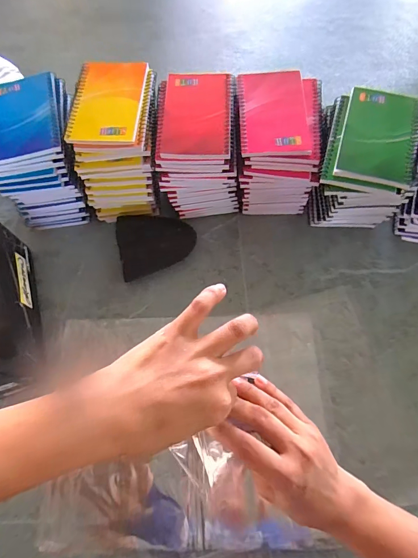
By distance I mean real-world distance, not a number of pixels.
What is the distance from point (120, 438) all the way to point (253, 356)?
10.4 centimetres

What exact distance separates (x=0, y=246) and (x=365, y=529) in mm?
471

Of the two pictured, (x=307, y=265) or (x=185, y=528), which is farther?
(x=307, y=265)

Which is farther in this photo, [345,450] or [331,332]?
[331,332]

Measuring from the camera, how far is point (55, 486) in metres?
0.40

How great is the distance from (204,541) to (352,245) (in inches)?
16.10

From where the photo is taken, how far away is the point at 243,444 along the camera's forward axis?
0.26 m

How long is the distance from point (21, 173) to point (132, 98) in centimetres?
16.5

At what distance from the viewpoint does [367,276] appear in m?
0.47

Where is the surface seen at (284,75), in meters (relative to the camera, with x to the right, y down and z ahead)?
(0.099, -0.266, 0.451)

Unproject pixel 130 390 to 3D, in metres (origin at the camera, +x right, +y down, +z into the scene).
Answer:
(-0.048, 0.068, 0.210)

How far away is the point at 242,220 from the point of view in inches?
20.08

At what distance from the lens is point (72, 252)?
1.648ft

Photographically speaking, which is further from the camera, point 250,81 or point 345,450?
point 250,81

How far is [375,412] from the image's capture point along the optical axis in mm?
409

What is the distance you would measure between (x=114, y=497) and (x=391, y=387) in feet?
1.15

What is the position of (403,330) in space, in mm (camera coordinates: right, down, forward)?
(251, 66, 444)

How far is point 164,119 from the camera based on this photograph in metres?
0.42

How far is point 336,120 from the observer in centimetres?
41.9

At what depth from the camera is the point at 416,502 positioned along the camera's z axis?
37.7cm

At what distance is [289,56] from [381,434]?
641 mm
